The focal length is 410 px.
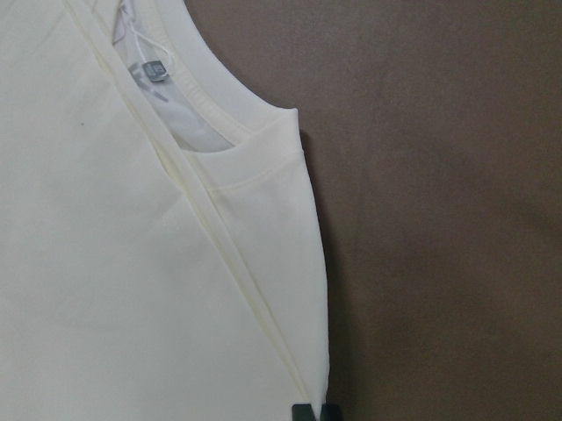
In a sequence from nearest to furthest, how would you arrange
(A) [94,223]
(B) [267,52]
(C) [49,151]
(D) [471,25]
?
(D) [471,25], (B) [267,52], (A) [94,223], (C) [49,151]

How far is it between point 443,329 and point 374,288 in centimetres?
3.3

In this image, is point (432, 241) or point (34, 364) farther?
point (34, 364)

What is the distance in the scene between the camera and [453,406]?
17.0cm

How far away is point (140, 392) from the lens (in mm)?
220

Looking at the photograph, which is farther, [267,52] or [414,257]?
[267,52]

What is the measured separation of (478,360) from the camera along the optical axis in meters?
0.170

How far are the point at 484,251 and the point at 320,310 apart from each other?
77 millimetres

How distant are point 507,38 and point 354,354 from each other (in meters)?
0.163

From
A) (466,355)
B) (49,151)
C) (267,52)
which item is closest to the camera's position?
(466,355)

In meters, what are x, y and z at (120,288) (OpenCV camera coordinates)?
(-0.094, 0.046, 0.236)

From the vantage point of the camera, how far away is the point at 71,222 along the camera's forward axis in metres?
0.256

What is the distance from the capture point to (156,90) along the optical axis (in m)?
0.247

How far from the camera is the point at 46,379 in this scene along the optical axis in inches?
9.58

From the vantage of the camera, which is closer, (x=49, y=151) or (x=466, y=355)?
(x=466, y=355)

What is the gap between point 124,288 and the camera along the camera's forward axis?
0.771 feet

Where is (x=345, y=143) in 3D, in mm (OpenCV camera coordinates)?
(32, -33, 205)

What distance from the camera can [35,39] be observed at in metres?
0.297

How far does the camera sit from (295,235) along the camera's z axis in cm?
20.3

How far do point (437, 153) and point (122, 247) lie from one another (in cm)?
18.1

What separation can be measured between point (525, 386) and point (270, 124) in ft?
0.549

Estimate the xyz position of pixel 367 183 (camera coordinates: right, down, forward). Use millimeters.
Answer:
(42, -12, 198)

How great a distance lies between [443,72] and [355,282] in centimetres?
10.9
